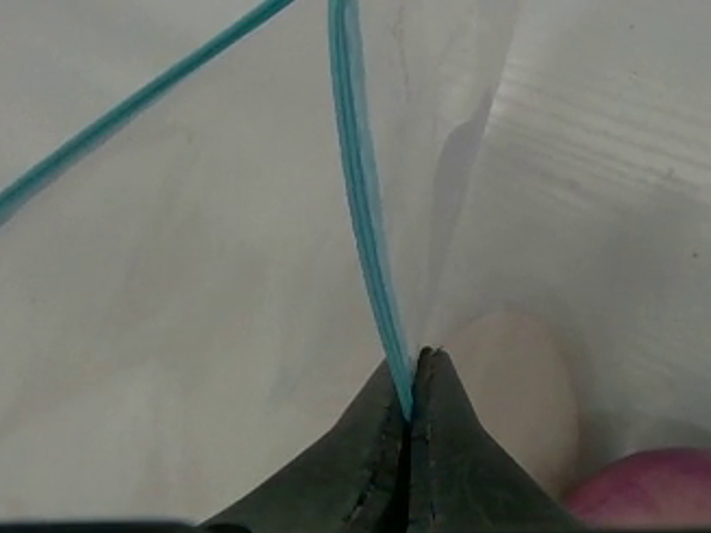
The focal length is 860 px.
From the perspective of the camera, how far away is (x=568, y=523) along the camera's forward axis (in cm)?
7.6

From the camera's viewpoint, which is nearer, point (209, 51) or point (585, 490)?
point (585, 490)

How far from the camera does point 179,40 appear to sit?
0.367 meters

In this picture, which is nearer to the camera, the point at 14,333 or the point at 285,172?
the point at 285,172

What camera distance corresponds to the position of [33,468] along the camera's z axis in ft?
1.290

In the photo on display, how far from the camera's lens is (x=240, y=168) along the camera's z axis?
339mm

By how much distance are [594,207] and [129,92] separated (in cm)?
21.6

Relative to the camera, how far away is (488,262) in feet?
0.939

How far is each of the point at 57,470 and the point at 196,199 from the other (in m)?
0.138

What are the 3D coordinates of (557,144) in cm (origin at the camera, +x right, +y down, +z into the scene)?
(6.5, -3.9, 27.3)

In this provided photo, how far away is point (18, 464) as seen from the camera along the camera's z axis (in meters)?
0.397

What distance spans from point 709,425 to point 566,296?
0.192ft

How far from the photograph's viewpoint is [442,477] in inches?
3.54

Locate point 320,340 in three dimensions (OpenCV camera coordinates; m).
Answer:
(-0.012, 0.027, 0.322)

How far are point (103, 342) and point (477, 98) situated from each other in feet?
0.626

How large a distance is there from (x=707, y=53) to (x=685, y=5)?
17mm

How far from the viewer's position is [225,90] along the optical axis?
34.3 cm

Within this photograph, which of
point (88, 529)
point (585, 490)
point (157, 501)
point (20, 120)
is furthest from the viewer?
point (20, 120)

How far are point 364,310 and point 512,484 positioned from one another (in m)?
0.224

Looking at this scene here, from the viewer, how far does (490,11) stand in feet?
0.930

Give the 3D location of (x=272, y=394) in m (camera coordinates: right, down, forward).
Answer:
(-0.031, 0.049, 0.334)

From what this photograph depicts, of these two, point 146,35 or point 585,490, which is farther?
point 146,35

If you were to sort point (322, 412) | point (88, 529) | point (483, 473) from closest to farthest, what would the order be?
point (88, 529)
point (483, 473)
point (322, 412)
